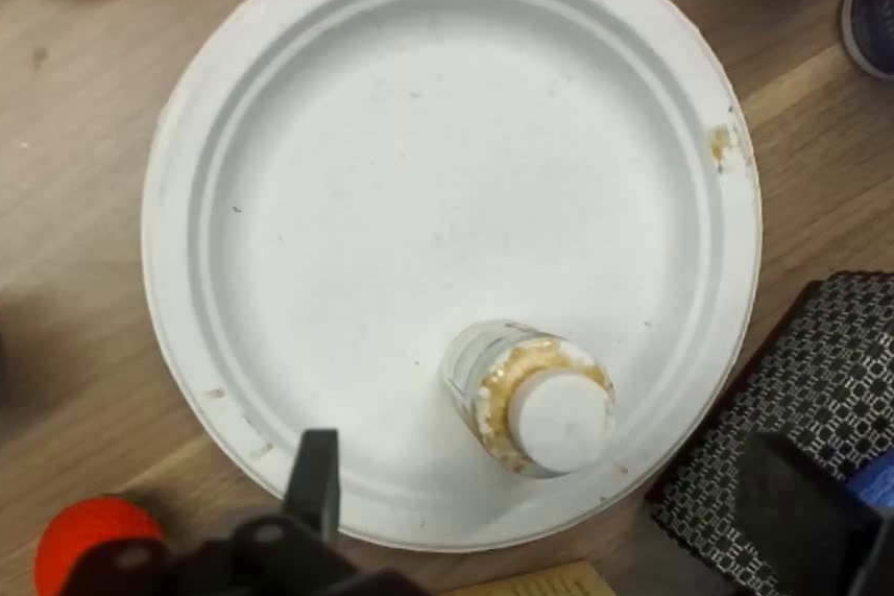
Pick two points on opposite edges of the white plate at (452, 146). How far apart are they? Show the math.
Physical span ≈ 21.5 cm
Edge pixels: (144, 261), (757, 261)
Span in the image = 757 - 144 = 613 px
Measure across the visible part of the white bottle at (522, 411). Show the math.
Physical span ≈ 3.9 cm
Edge pixels: (504, 467), (548, 334)
Span in the image = √((548 - 504)² + (467 - 334)²) = 140 px
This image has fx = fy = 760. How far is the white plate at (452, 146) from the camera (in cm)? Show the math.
Depth = focal length · physical span / span in the image = 760 · 21.5 / 613 = 26.7 cm
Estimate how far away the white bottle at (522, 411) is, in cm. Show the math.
Depth = focal length · physical span / span in the image = 760 · 3.9 / 140 = 21.2 cm
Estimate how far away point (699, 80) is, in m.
0.26
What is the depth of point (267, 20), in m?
0.25
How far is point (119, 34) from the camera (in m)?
0.27
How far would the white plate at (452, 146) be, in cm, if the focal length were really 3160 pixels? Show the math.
Depth = focal length · physical span / span in the image = 3160 · 21.5 / 613 = 110.8 cm
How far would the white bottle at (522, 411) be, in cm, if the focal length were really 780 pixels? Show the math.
Depth = focal length · physical span / span in the image = 780 · 3.9 / 140 = 21.7 cm
